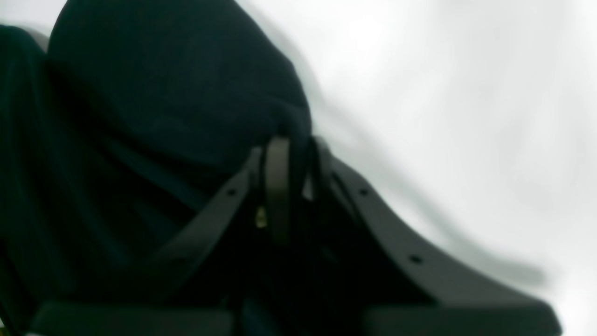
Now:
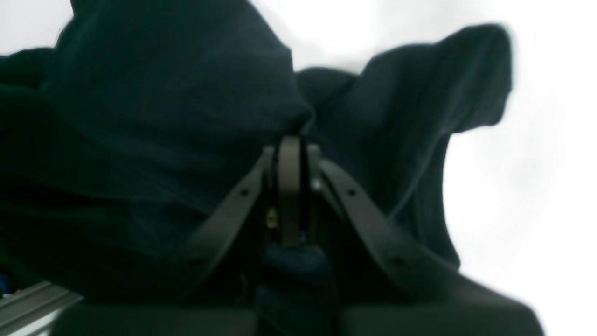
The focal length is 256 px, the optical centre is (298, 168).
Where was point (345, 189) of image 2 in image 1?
on the gripper
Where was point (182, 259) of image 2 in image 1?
on the gripper
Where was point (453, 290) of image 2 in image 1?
on the gripper
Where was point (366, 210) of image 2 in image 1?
on the gripper
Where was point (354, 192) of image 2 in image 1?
on the gripper
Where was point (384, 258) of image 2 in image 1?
on the gripper
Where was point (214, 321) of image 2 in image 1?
on the gripper
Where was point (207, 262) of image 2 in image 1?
on the gripper
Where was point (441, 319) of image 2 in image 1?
on the gripper
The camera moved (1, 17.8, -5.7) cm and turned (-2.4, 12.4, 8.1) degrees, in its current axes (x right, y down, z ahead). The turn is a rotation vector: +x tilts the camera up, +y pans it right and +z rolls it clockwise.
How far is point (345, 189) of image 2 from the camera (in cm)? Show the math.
In image 1: it moves with the camera, so can't triangulate
Depth by eye ≈ 8.5 cm
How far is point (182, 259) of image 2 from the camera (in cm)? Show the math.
In image 1: it moves with the camera, so can't triangulate
Depth by eye ≈ 5.8 cm
